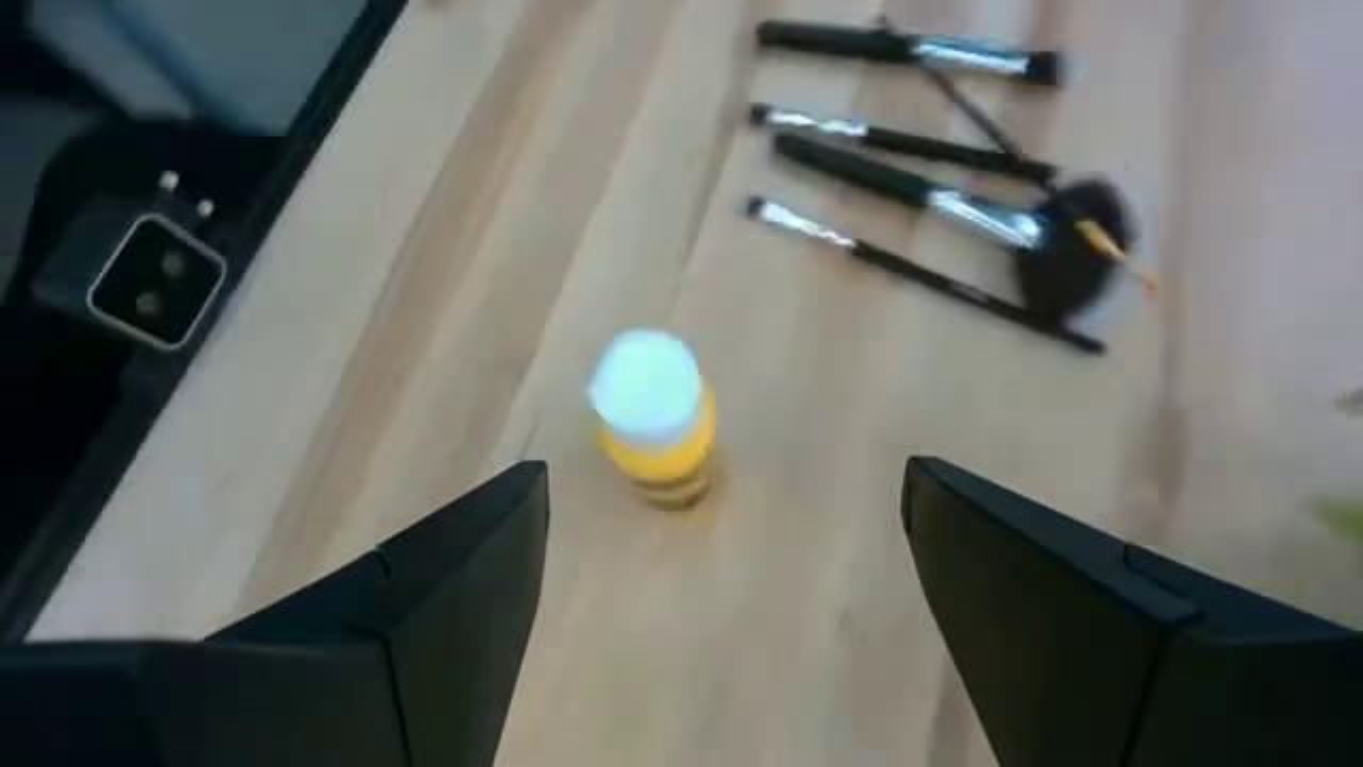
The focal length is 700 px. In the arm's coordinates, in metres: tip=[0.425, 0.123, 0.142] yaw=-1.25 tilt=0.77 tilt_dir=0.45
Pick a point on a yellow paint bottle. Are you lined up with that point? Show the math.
Yellow paint bottle: pixel (650, 395)
Spot straight below the gripper: (755, 598)
Error right in the picture ≈ -0.022 m
Error up in the picture ≈ 0.037 m
Picture right, in the arm's axes = (cos(yaw), sin(yaw)) = (cos(-1.25), sin(-1.25)) = (0.315, -0.949)
Picture up, in the arm's axes = (-sin(yaw), cos(yaw)) = (0.949, 0.315)
Move = error right * picture right + error up * picture up = -0.022 * (0.315, -0.949) + 0.037 * (0.949, 0.315) = (0.028, 0.033) m
Target = tip + move = (0.425, 0.123) + (0.028, 0.033) = (0.453, 0.156) m
Length of the move = sqrt(0.028^2 + 0.033^2) = 0.043 m
Lined up (within 0.02 m)? 0.043 >= 0.02, so no
